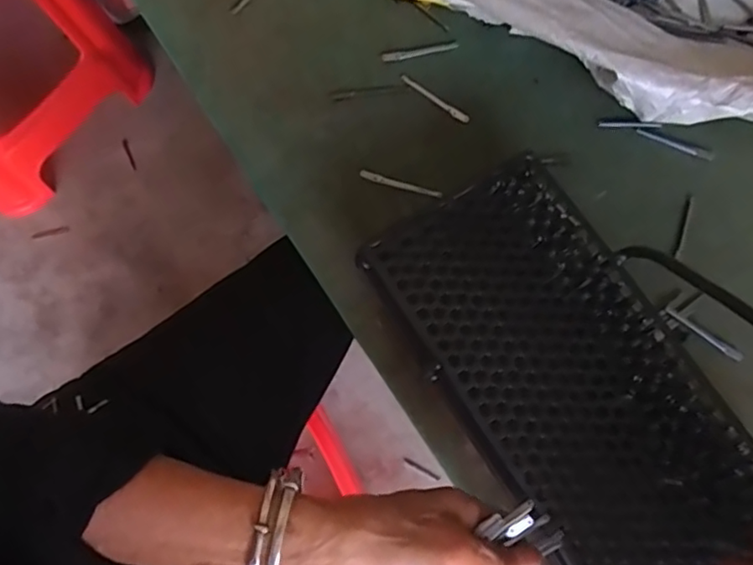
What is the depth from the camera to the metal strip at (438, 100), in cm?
49.5
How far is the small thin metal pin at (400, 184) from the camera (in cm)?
47.8
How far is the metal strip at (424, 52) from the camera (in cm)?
50.4
